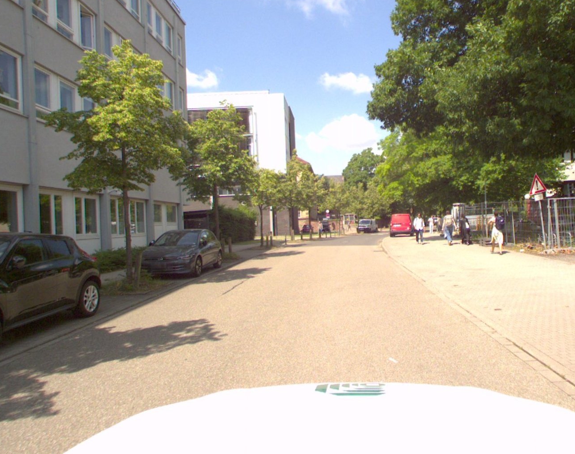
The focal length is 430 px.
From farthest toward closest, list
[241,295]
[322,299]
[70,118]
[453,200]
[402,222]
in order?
1. [453,200]
2. [402,222]
3. [70,118]
4. [241,295]
5. [322,299]

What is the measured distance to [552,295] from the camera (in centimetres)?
730

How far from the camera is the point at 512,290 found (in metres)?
8.05

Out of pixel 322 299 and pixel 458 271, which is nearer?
pixel 322 299

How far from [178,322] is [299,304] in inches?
82.0

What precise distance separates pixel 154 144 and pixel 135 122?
0.84 meters

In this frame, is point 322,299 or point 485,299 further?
point 322,299

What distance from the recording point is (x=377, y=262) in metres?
15.2

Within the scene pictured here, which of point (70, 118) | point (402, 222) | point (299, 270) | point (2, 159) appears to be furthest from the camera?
point (402, 222)

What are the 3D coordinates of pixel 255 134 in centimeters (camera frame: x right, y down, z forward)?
(-345, -1117, 5344)

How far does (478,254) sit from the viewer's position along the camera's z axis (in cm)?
1567

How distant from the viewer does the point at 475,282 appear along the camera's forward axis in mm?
9322

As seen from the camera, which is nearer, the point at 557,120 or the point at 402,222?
the point at 557,120

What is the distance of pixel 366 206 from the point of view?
55731 mm

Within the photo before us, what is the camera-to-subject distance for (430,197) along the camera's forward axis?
4308 cm

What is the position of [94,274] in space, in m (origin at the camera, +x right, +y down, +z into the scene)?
(-3.50, 0.87, 8.63)

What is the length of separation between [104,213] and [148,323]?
14.2 m

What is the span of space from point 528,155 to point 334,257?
950 cm

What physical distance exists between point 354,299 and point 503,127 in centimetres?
1140

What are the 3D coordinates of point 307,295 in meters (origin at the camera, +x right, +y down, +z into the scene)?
(0.49, 1.40, 9.02)

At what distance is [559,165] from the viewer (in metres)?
45.0

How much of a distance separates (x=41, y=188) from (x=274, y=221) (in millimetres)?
38447

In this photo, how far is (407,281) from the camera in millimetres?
10394
